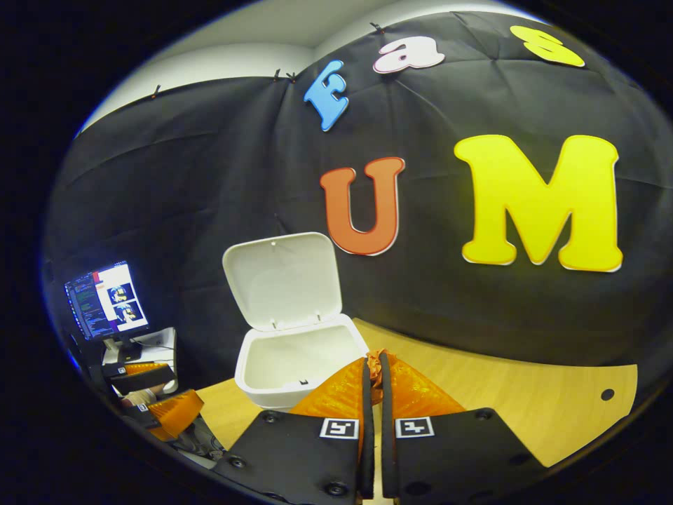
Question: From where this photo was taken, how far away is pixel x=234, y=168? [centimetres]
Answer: I'd estimate 79.4 cm.

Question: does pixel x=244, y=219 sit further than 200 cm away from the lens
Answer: No.

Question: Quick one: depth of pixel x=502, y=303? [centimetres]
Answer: The depth is 38.5 cm.

